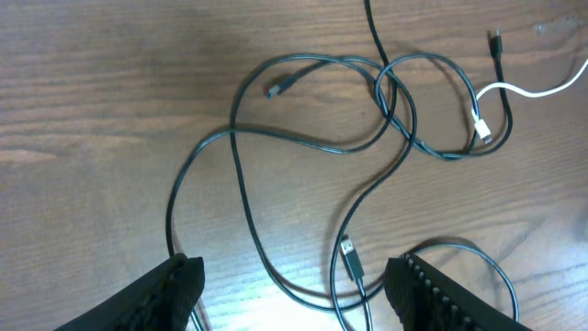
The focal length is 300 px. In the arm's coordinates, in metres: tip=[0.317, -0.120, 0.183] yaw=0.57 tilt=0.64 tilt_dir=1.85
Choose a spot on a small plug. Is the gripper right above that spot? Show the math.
Small plug: at (352, 261)
Spot straight below the gripper: (252, 231)
Offset right in the picture ≈ 0.097 m
Offset up in the picture ≈ -0.028 m
Picture right, in the arm's axes = (cos(yaw), sin(yaw)) = (cos(0.57), sin(0.57)) = (0.842, 0.540)
Picture up, in the arm's axes = (-sin(yaw), cos(yaw)) = (-0.540, 0.842)
Move = offset right * picture right + offset up * picture up = 0.097 * (0.842, 0.540) + (-0.028) * (-0.540, 0.842) = (0.097, 0.029) m
Goal = tip + move = (0.317, -0.120) + (0.097, 0.029) = (0.414, -0.091) m
Distance to move = sqrt(0.097^2 + 0.029^2) = 0.101 m
Lined up (within 0.02 m)? 0.101 >= 0.02, so no
